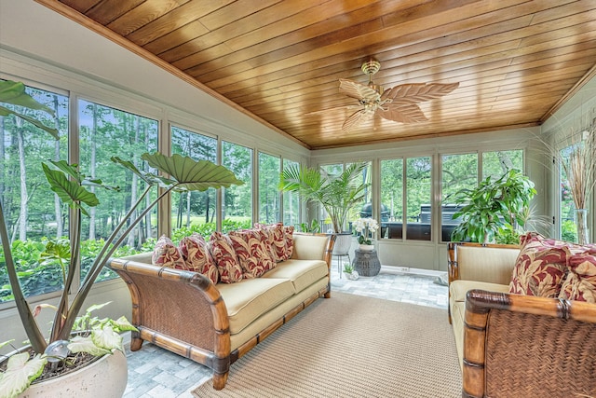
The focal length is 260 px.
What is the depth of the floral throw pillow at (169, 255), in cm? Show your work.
Endpoints: (151, 262), (185, 262)
Actual size ≈ 24.2 cm
Size in the image = 185 − 151 = 34 px
Distance = focal length × actual size / size in the image = 260 × 24.2 / 34 = 185.1 cm
